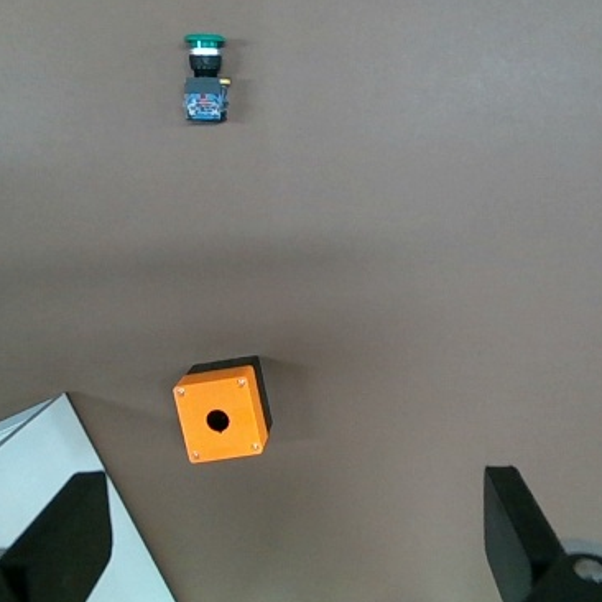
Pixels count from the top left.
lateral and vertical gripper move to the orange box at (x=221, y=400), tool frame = left: 0.095 meters, down: 0.132 meters
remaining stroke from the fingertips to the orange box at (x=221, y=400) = 0.417 meters
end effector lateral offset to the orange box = left: 0.095 meters
